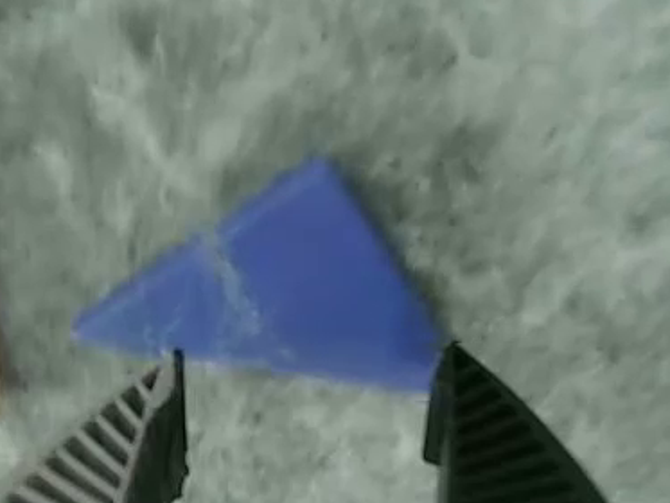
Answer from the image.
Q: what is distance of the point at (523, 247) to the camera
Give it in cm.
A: approx. 13.8cm
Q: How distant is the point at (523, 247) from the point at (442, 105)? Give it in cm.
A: approx. 2.8cm
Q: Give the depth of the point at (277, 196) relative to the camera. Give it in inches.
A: approx. 5.0in
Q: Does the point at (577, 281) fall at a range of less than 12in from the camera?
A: yes
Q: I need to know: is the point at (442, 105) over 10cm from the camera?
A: yes
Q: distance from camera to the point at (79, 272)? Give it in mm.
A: approx. 128mm
